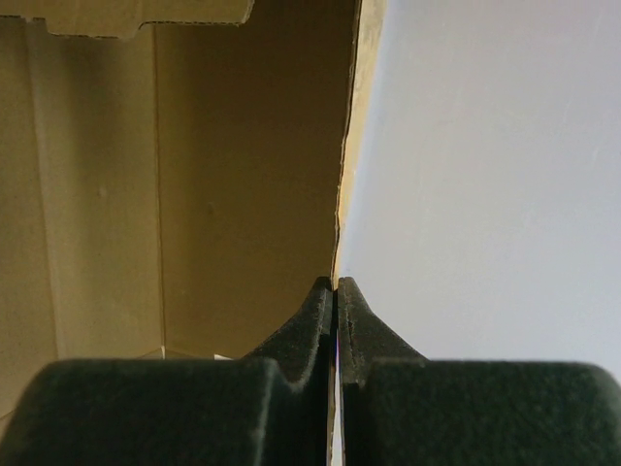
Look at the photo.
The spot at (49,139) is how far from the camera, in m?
Close to 0.159 m.
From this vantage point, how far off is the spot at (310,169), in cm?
I'd estimate 18.5 cm.
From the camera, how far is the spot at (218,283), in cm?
It's about 21.3 cm away.
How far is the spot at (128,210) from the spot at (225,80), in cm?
Close to 7.5 cm.
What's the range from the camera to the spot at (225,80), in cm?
That's 19.0 cm.
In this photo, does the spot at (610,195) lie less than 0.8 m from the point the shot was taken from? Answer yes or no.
Yes.
